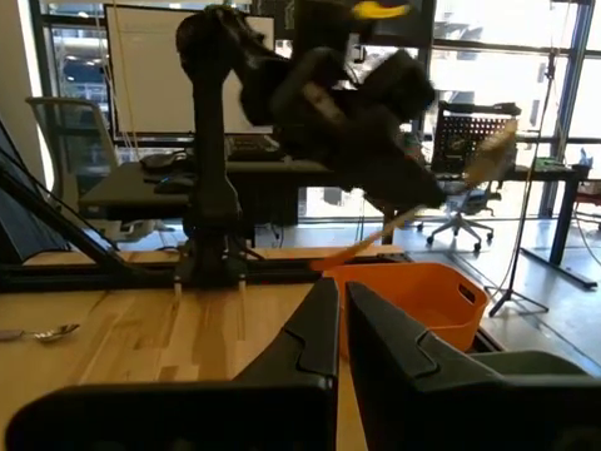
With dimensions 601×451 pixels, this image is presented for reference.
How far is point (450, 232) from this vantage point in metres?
3.587

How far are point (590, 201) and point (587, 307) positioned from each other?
1.679m

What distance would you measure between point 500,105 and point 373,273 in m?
2.036

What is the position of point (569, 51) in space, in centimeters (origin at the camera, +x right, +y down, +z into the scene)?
(246.2, -158.9, 361.1)

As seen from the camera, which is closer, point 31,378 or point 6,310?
point 31,378

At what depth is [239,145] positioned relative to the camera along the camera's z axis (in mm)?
1208

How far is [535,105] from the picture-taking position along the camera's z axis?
12.094 ft

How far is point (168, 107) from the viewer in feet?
9.884

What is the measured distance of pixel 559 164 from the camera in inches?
104.11

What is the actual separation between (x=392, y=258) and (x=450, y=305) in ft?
0.740

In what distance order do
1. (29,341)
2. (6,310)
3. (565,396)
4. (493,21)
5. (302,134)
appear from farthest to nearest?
(493,21) → (6,310) → (29,341) → (302,134) → (565,396)

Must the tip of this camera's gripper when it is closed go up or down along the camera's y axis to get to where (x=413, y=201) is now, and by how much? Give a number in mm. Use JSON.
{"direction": "up", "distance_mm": 35}

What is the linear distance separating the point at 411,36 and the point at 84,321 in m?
3.549

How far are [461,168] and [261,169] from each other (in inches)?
63.19

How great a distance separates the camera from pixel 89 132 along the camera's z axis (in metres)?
2.279

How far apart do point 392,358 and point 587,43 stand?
4.712 m

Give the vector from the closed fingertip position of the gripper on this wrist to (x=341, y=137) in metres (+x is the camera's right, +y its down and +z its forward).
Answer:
(0.015, -0.081, 0.179)

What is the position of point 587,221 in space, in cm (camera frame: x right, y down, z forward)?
(271.1, -4.0, 371.7)

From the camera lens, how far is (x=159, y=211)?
1045mm

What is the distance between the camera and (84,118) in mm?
2245

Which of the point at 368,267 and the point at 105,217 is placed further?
the point at 105,217

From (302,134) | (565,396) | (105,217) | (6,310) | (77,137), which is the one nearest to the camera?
(565,396)

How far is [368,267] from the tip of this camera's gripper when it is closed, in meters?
0.508

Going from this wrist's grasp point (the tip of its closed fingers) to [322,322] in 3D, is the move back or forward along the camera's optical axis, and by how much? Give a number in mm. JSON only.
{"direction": "back", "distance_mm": 33}

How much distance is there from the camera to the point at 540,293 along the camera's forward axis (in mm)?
2640

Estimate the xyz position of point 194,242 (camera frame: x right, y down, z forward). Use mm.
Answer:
(-179, 29, 695)
